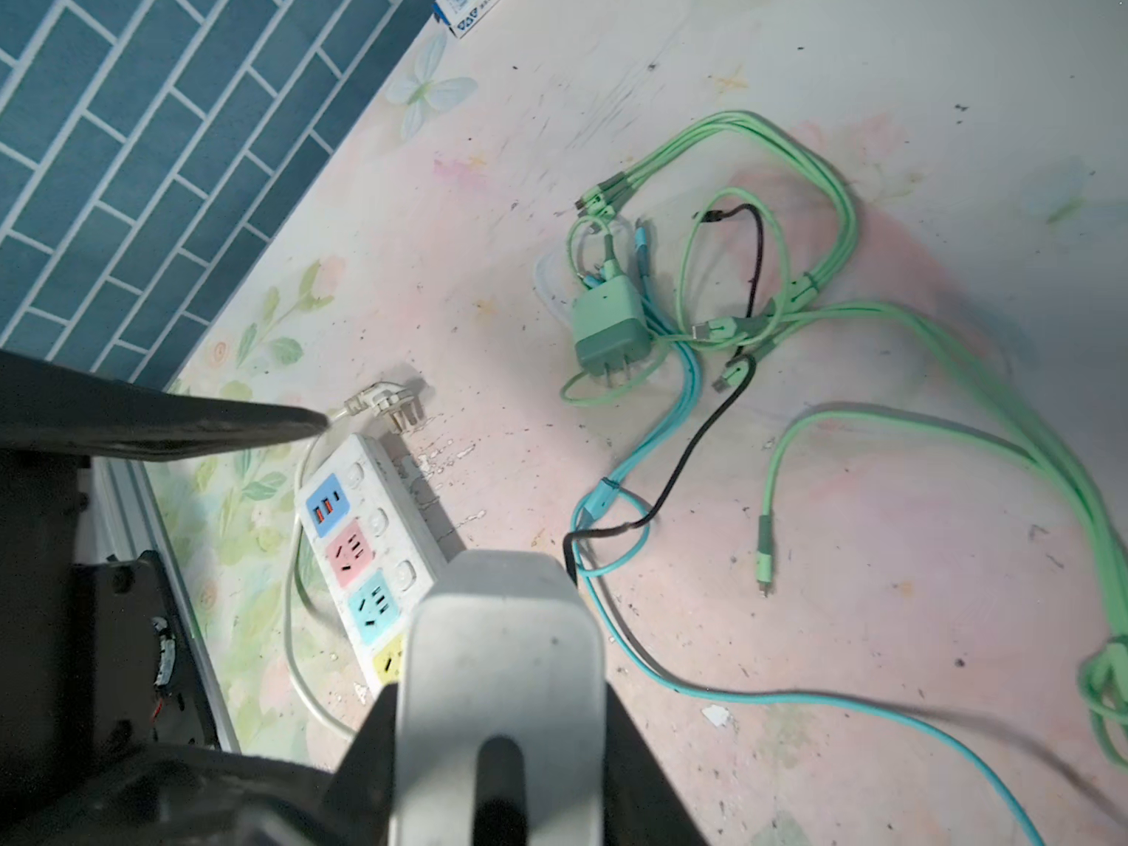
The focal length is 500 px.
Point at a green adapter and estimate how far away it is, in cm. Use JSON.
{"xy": [610, 328], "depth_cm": 30.1}
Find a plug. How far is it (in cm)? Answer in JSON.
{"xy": [384, 401], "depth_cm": 37.4}
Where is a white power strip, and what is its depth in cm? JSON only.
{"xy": [361, 559], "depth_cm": 34.9}
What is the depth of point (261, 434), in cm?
11.7
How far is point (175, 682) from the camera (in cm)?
43.9
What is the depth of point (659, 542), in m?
0.290
